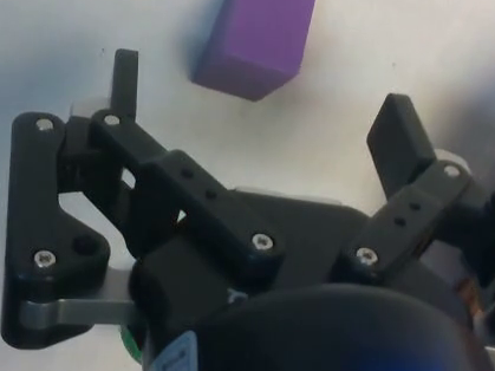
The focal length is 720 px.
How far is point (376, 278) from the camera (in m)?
0.134
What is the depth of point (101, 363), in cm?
39.1
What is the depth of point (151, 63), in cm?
28.0
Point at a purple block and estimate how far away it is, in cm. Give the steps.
Pixel: (252, 56)
Endpoints: (221, 11), (305, 39)
Apparent size = sqrt((305 - 221)^2 + (39 - 11)^2) = 89 px
Physical size: about 3.1 cm
Depth = focal length * physical size / apparent size = 720 * 3.1 / 89 = 25.1 cm
